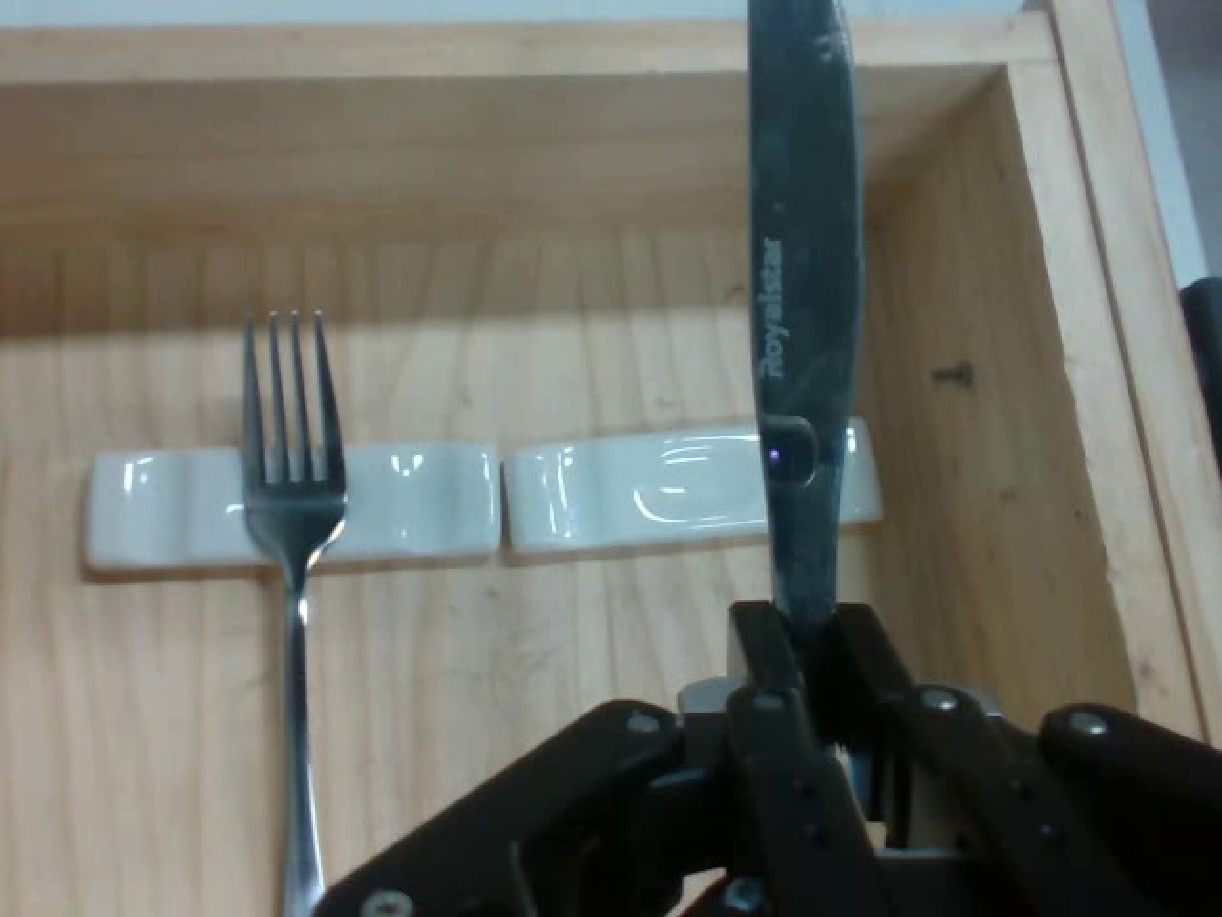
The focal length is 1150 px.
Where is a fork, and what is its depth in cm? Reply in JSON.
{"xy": [293, 497], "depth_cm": 33.1}
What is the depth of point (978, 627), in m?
0.339
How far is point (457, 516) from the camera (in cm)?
34.0
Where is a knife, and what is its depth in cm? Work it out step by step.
Position in the image: (802, 287)
Edges: (751, 322), (860, 321)
Size in pixels = √((860 - 751)² + (322 - 321)²) = 109 px
Physical size ≈ 1.5 cm
Depth = focal length · physical size / size in pixels = 1150 · 1.5 / 109 = 15.8 cm
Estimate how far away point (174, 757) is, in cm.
32.2
